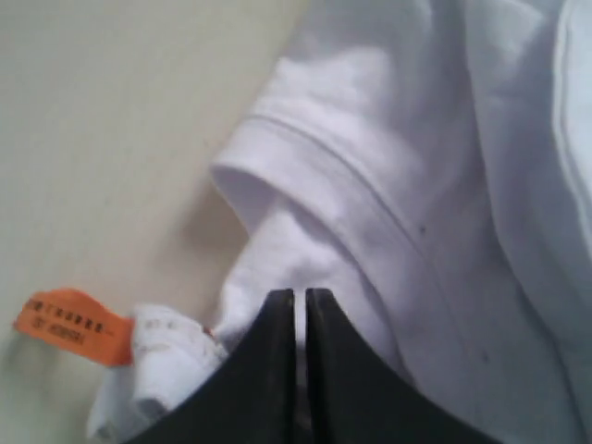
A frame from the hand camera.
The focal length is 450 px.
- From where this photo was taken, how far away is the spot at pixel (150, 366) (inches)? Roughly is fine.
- 5 inches
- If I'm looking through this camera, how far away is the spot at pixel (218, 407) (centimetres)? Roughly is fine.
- 7 centimetres
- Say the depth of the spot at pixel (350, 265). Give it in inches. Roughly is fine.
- 5 inches
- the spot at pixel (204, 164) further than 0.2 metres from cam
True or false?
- false
